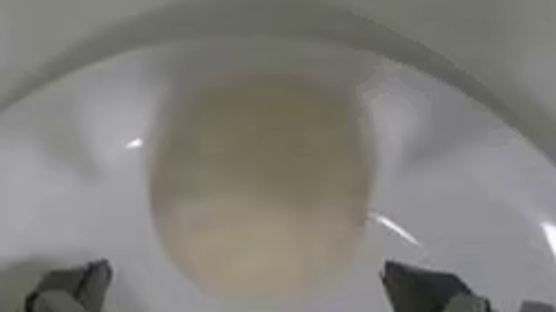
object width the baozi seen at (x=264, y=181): 8.1 cm
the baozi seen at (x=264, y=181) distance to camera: 25.1 cm
